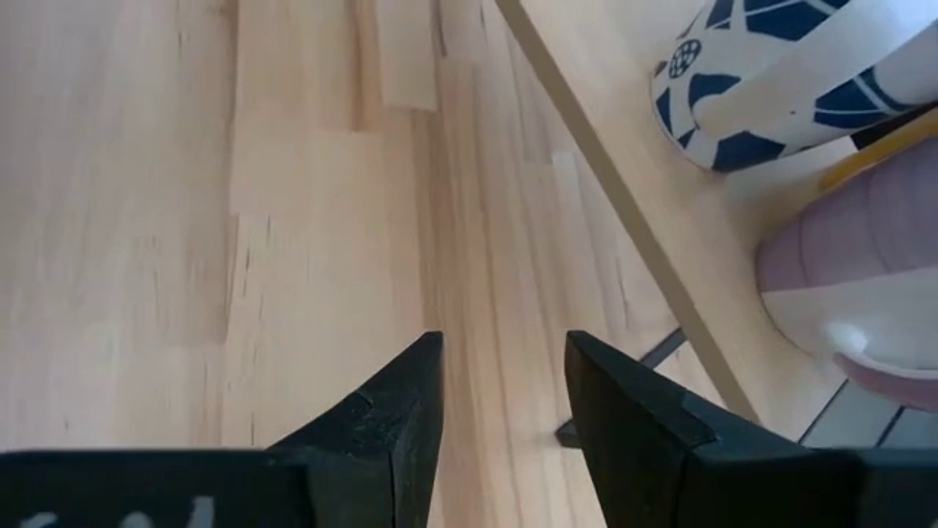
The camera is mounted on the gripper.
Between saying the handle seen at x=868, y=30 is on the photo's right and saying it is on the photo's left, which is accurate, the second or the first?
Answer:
The first.
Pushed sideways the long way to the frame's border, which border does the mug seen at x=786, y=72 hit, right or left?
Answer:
Left.
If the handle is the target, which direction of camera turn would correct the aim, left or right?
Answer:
Right.
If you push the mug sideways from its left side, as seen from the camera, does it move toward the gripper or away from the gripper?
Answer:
Away from the gripper.
